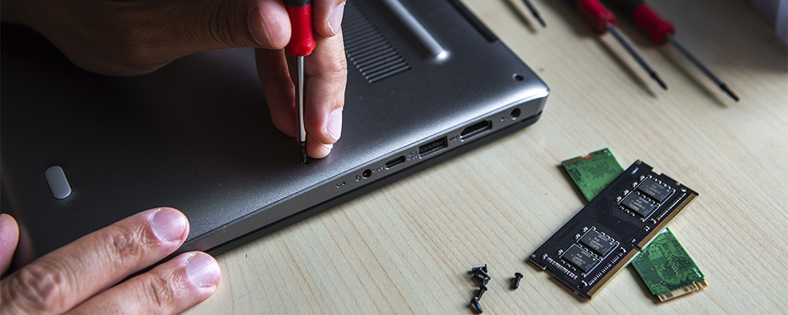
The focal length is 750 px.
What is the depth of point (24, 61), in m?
0.345
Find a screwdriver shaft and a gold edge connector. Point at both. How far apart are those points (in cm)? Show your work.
Screwdriver shaft: at (300, 107), depth ≈ 29.8 cm
Gold edge connector: at (683, 290), depth ≈ 28.8 cm
Gap across the image ≈ 16.4 cm
Depth gap = 29.8 − 28.8 = 1.0 cm
Total distance = √(gap across the image² + depth gap²) = √(16.4² + 1.0²) = 16.4 cm
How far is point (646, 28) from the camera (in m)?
0.395
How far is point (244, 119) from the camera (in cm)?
32.0
